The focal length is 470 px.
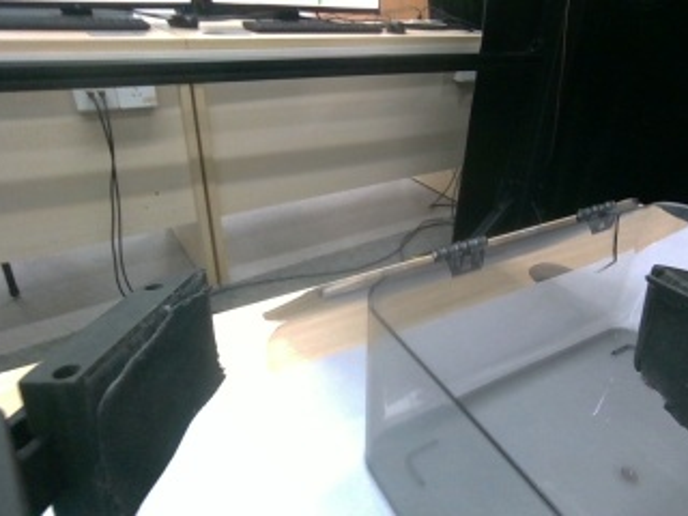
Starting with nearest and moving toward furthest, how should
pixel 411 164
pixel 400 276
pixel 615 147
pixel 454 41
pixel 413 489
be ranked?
pixel 413 489
pixel 400 276
pixel 615 147
pixel 454 41
pixel 411 164

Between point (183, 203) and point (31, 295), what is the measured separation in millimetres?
585

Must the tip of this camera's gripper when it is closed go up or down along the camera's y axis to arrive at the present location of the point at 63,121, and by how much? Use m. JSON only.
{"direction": "up", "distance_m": 0.318}

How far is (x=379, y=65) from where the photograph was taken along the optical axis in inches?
40.59

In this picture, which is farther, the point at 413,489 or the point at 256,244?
the point at 256,244

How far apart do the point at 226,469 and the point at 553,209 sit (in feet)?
4.624

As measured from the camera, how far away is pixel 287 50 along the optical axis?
1.032m

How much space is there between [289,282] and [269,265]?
12.8 centimetres

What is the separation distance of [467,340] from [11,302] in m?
1.604

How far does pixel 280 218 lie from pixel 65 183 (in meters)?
0.892

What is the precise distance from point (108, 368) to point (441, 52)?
3.943 ft

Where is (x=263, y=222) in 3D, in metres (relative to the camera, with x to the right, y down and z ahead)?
(-0.323, -0.144, 1.929)

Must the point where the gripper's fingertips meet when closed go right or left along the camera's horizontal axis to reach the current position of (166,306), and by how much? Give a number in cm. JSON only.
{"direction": "left", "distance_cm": 4.7}

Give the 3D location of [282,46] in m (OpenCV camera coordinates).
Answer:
(-0.159, -0.559, 1.243)

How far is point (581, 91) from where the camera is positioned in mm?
1227

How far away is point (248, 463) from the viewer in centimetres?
23.0

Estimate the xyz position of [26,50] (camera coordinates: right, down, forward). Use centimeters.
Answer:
(-64.8, -42.6, 100.3)

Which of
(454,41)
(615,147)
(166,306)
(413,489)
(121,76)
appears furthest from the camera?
(454,41)

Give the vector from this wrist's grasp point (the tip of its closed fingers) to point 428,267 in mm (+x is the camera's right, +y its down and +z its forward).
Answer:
(21, -3, 100)

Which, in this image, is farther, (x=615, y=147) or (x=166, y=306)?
(x=615, y=147)

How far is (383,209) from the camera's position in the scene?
204.5 cm

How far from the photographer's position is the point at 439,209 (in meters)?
2.040

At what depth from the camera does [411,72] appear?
3.494 ft

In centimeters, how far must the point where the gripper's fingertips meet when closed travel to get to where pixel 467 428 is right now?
5.1

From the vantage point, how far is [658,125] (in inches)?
44.13

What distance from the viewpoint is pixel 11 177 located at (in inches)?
43.72
